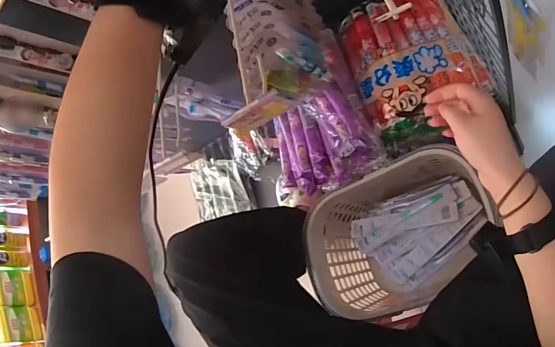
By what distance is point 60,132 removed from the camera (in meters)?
0.250

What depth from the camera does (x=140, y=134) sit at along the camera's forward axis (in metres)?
0.276

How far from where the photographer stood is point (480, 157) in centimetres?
32.4

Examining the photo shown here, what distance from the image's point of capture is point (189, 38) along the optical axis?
0.993ft

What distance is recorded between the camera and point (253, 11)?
17.96 inches

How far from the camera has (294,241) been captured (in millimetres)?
780

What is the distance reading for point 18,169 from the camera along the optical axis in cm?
50.3

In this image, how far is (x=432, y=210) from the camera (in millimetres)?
727
